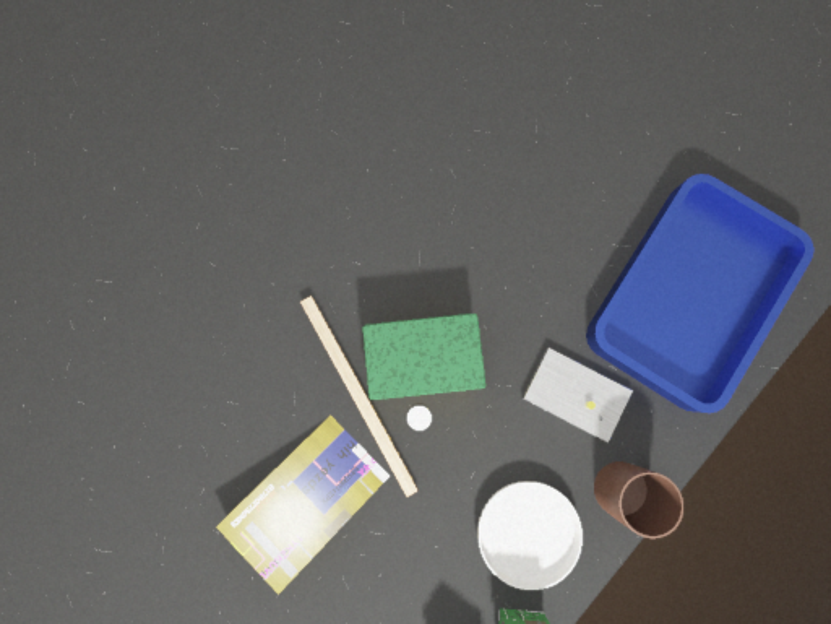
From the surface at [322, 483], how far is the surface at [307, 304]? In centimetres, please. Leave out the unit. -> 14.4
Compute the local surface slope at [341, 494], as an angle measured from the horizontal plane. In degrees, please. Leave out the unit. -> 13
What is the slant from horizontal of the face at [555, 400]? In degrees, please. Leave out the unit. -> 1
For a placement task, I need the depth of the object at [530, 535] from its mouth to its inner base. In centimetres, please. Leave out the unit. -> 1.3
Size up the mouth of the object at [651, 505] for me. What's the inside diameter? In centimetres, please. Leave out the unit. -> 4.1
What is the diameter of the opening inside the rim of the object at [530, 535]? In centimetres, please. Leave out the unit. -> 7.7
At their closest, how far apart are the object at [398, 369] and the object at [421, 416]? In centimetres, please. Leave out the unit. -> 0.9
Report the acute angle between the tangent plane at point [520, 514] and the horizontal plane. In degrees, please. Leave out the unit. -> 0
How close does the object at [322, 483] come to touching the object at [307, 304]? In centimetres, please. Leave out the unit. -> 0.5
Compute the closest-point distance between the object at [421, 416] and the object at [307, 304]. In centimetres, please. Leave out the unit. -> 1.9
